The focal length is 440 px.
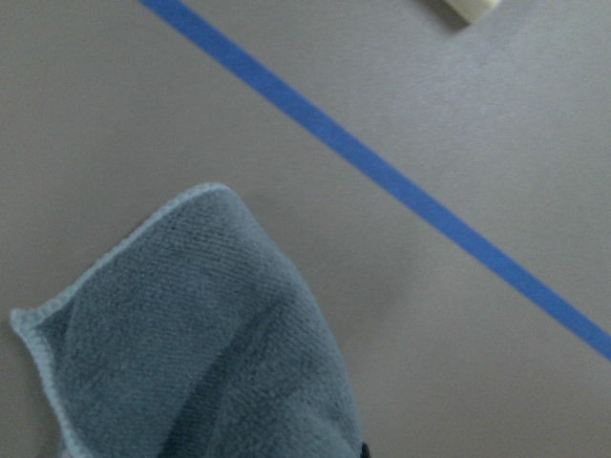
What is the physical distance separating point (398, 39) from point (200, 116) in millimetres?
92

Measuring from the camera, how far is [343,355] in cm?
18.8

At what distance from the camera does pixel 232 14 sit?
17.7 centimetres

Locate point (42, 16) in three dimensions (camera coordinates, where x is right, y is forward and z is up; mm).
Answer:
(-98, 163, 78)

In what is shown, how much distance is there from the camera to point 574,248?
0.691 feet

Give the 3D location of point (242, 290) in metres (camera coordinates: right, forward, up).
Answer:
(-0.025, 0.171, -0.024)

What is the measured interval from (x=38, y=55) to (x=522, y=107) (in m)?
0.203

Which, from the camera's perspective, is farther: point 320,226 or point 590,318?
point 590,318

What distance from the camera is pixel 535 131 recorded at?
20.5cm

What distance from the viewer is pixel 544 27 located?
205 millimetres

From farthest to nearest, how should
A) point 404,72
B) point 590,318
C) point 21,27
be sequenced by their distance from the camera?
point 590,318
point 404,72
point 21,27

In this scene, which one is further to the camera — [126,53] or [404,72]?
[404,72]

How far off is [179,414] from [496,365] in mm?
141

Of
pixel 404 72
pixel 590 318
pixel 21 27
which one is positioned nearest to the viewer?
pixel 21 27

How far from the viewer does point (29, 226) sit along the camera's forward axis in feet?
0.534

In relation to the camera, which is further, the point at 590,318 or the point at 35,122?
the point at 590,318

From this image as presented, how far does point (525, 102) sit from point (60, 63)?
0.197 meters

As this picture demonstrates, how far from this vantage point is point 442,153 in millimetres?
196

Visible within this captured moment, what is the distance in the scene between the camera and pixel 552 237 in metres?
0.208

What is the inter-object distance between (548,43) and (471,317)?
13.3 centimetres

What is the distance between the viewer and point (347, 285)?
0.617 ft

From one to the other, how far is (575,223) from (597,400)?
0.288 ft

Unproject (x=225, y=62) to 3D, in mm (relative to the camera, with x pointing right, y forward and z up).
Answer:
(-32, 177, 66)
